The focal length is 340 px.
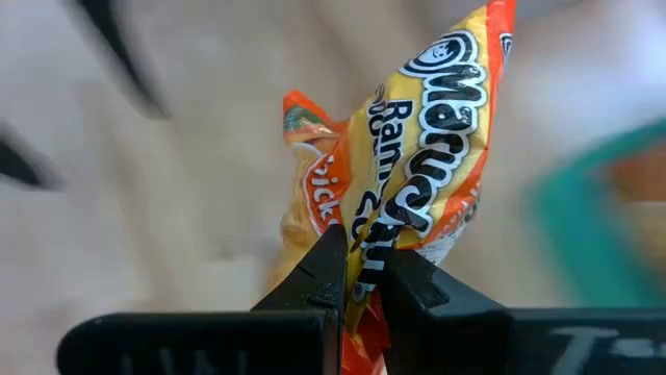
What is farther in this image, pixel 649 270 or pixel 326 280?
pixel 649 270

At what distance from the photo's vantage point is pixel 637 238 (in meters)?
0.192

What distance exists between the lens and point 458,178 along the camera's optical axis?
3.22 inches

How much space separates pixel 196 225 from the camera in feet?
0.698

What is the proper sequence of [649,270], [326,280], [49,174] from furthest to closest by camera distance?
[49,174]
[649,270]
[326,280]

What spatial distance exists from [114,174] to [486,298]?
236 millimetres

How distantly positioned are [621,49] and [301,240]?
0.783ft

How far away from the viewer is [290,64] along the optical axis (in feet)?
0.746

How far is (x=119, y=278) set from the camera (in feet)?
0.690

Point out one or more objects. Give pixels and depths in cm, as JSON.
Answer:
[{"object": "orange Maruchan noodle packet", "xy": [427, 177], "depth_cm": 8.2}]

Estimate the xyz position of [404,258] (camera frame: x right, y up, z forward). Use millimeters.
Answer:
(17, -17, 80)

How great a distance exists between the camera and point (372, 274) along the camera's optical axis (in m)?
0.082

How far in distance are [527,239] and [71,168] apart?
0.293 m

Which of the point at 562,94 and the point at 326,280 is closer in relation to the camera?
the point at 326,280

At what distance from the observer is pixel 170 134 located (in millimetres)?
225

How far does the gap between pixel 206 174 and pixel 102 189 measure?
0.232 ft

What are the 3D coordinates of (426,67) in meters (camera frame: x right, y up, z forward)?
(0.025, 0.032, 0.090)

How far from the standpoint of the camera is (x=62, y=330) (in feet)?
0.680
